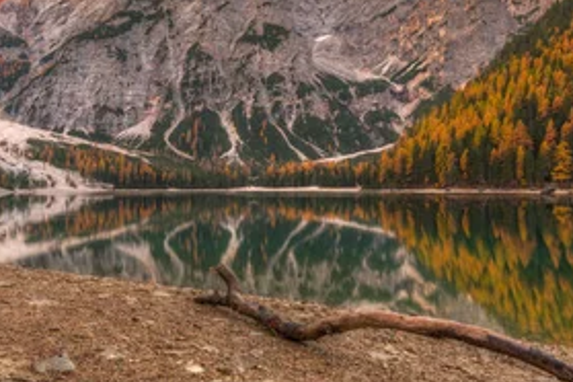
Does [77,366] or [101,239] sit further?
[101,239]

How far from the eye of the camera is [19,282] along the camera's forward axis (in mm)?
17221

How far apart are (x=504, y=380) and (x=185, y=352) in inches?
232

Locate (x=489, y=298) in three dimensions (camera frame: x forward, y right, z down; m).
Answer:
(34.41, 9.95, 5.25)

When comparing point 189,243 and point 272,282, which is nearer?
point 272,282

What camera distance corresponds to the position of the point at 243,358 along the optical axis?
1148 cm

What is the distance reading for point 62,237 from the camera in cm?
7194

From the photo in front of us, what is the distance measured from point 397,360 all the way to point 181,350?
4487 mm

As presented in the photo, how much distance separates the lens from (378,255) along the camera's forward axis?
54578 millimetres

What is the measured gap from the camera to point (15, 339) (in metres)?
10.8

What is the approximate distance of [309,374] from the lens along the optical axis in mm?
11064

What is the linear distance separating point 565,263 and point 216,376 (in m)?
40.1

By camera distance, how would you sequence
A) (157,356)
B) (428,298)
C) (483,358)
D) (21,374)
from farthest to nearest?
(428,298)
(483,358)
(157,356)
(21,374)

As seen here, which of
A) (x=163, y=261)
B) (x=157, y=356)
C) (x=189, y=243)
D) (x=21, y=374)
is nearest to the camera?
(x=21, y=374)

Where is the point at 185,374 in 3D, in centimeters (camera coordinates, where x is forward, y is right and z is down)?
(1013, -162, 284)

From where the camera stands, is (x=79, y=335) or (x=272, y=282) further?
(x=272, y=282)

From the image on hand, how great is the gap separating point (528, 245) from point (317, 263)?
19304 mm

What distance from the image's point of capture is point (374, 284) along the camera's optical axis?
40591mm

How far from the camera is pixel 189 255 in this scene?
55380 mm

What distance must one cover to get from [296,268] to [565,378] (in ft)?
121

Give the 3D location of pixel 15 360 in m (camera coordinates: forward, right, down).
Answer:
(9.66, -4.21, 2.61)

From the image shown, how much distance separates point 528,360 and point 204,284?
87.0ft

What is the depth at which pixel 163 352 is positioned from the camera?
36.5ft
